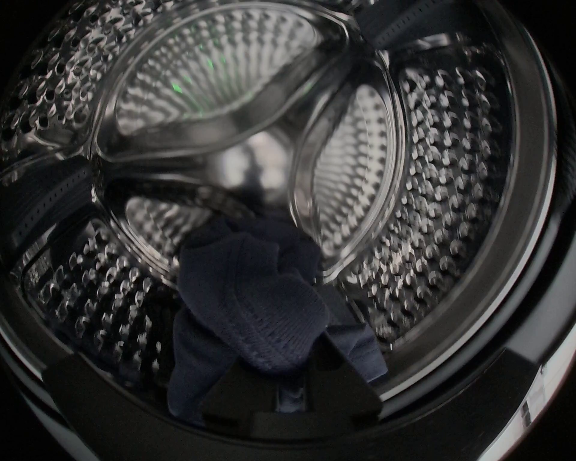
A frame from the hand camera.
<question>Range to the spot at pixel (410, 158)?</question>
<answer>Somewhere near 214 millimetres.</answer>
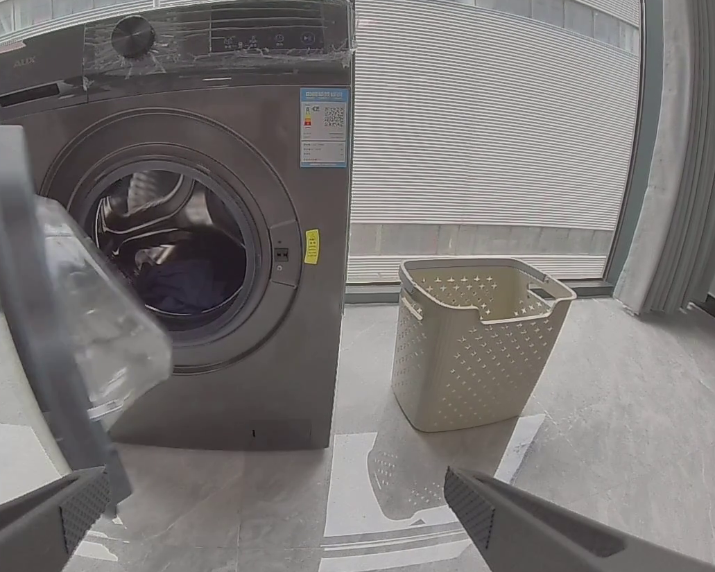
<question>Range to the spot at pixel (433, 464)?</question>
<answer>Somewhere near 766 millimetres.</answer>
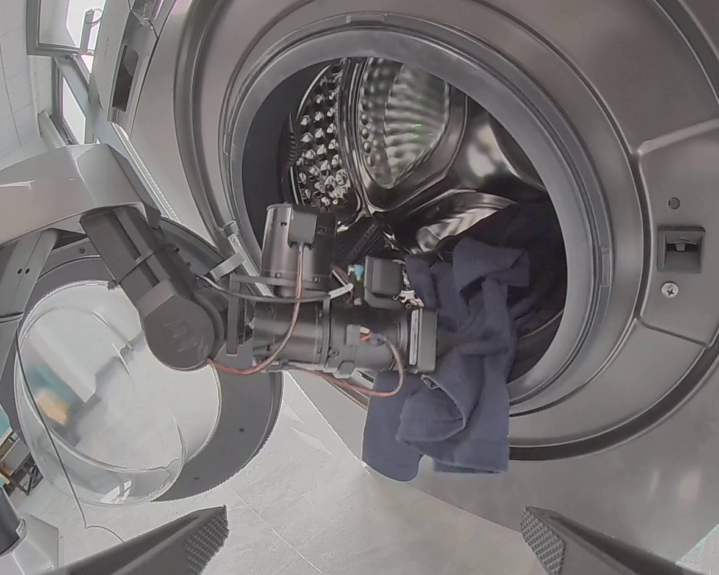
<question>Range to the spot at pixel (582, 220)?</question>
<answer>Somewhere near 131 millimetres.</answer>
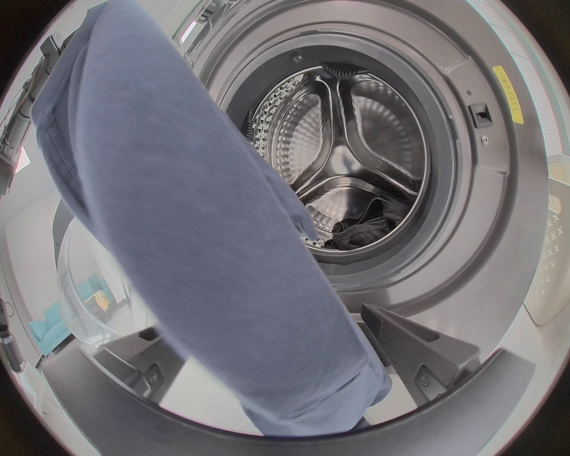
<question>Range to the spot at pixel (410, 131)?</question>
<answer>Somewhere near 283 millimetres.</answer>
